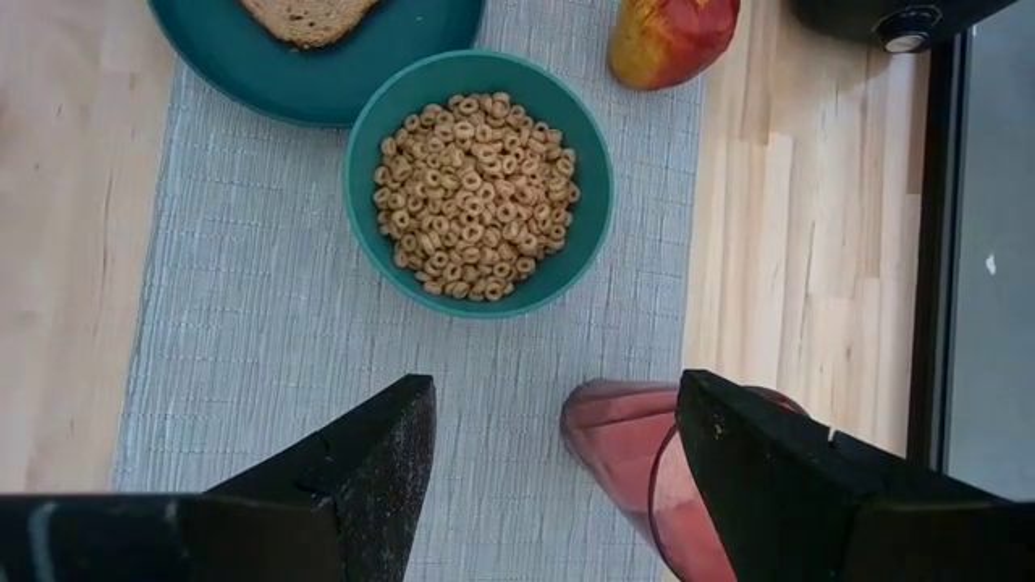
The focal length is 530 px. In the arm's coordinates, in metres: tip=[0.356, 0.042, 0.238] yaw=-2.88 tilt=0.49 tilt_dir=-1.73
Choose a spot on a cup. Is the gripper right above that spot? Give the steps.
Cup: at (623, 445)
Spot straight below the gripper: (447, 354)
Offset right in the image ~ 0.069 m
Offset up in the image ~ -0.039 m
Image right, in the arm's axes = (cos(yaw), sin(yaw)) = (cos(-2.88), sin(-2.88)) = (-0.966, -0.259)
Image up, in the arm's axes = (-sin(yaw), cos(yaw)) = (0.259, -0.966)
Move = offset right * image right + offset up * image up = 0.069 * (-0.966, -0.259) + (-0.039) * (0.259, -0.966) = (-0.077, 0.020) m
New position = tip + move = (0.356, 0.042) + (-0.077, 0.020) = (0.279, 0.062) m
Length of the move = sqrt((-0.077)**2 + 0.020**2) = 0.080 m
Lined up (within 0.02 m)? 0.080 >= 0.02, so no
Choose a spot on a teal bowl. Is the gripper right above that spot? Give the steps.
Teal bowl: at (364, 147)
Spot straight below the gripper: (447, 354)
Offset right in the image ~ -0.053 m
Offset up in the image ~ 0.116 m
Image right, in the arm's axes = (cos(yaw), sin(yaw)) = (cos(-2.88), sin(-2.88)) = (-0.966, -0.259)
Image up, in the arm's axes = (-sin(yaw), cos(yaw)) = (0.259, -0.966)
Move = offset right * image right + offset up * image up = -0.053 * (-0.966, -0.259) + 0.116 * (0.259, -0.966) = (0.081, -0.098) m
New position = tip + move = (0.356, 0.042) + (0.081, -0.098) = (0.437, -0.056) m
Length of the move = sqrt(0.081**2 + (-0.098)**2) = 0.127 m
Lined up (within 0.02 m)? 0.127 >= 0.02, so no
